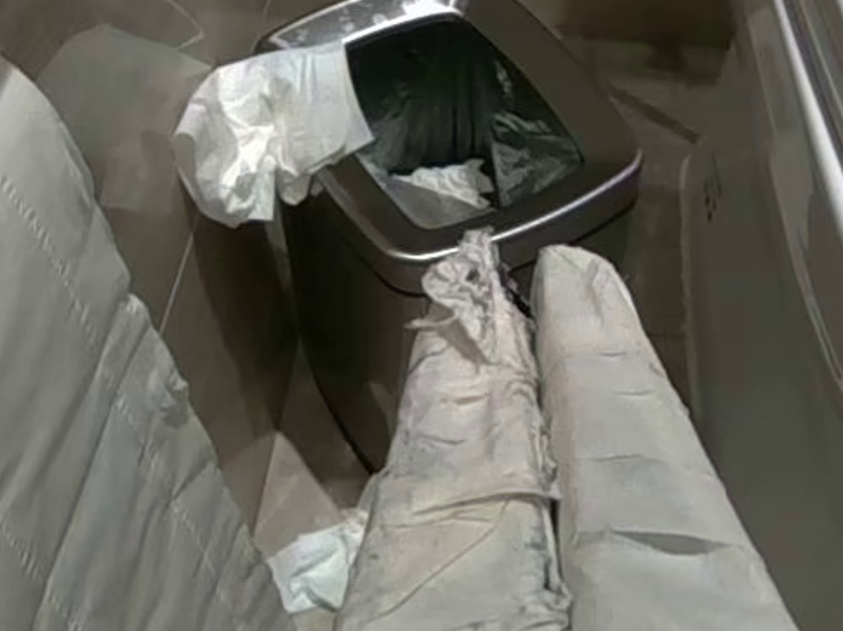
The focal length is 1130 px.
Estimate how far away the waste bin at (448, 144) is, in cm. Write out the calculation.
Physical size ≈ 22.1 cm
Edges: (292, 278), (564, 47)
Apparent size = √((564 - 292)² + (278 - 47)²) = 357 px
Distance from the camera = focal length · physical size / apparent size = 1130 · 22.1 / 357 = 70.0 cm
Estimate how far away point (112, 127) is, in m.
0.515
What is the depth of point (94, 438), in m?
0.272
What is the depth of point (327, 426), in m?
0.886
